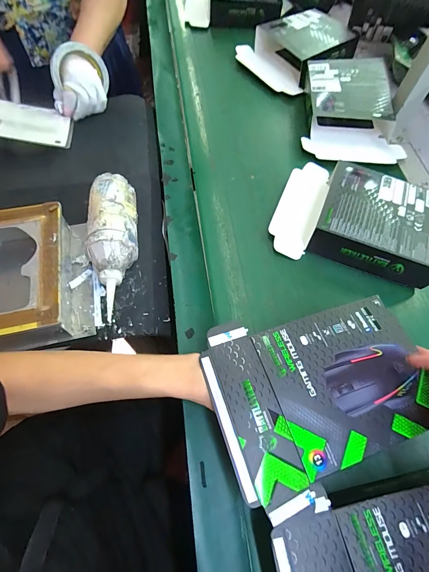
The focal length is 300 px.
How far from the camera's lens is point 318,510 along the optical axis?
283 millimetres

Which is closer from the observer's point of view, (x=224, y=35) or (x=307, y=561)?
(x=307, y=561)

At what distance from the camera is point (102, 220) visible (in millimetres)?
428

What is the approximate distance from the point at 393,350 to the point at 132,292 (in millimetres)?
356

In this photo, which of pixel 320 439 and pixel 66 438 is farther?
pixel 66 438

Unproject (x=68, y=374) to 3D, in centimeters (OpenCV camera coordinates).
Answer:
(-15.5, 9.4, 31.7)

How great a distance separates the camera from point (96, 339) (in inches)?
16.48

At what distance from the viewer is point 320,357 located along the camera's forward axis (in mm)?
345

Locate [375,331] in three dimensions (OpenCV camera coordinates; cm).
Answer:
(19.5, 5.6, 36.1)

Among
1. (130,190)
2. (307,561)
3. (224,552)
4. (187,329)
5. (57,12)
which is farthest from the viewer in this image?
(57,12)

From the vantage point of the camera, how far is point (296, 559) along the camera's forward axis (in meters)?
0.266

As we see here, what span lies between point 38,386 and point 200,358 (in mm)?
171

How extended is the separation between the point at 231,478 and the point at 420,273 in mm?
371

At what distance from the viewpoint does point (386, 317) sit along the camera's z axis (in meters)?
0.373

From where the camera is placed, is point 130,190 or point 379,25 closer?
point 130,190

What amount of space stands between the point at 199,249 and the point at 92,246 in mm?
157

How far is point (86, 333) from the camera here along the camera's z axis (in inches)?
16.55

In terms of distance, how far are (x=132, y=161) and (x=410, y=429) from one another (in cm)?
59.1

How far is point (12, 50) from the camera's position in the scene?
635 mm

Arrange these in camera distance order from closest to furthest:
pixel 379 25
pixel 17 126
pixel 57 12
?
pixel 17 126 → pixel 57 12 → pixel 379 25

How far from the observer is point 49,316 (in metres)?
0.371

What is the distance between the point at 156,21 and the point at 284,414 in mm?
943

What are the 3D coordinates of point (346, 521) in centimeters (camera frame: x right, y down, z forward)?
(12.4, 22.1, 28.0)
